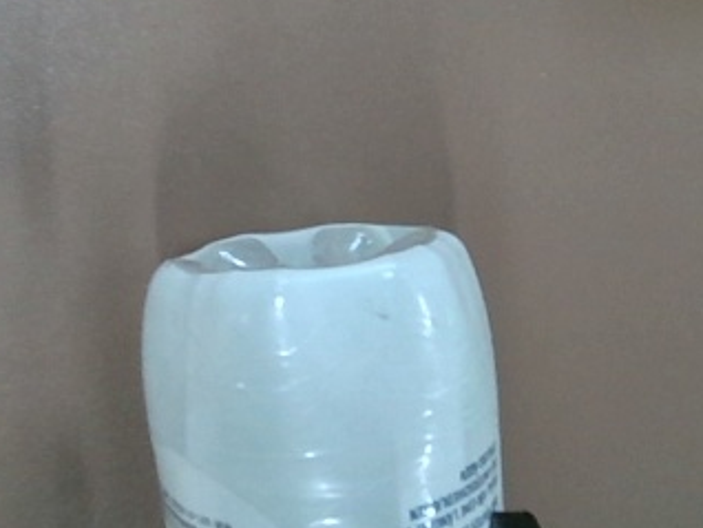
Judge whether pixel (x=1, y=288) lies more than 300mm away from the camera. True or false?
False
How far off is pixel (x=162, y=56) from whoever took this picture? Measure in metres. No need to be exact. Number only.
0.20
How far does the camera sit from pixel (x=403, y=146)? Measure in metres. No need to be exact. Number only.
0.22
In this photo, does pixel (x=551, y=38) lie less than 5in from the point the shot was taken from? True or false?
False
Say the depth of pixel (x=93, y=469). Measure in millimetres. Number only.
216
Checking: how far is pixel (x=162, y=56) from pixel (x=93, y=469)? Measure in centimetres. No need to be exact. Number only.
11
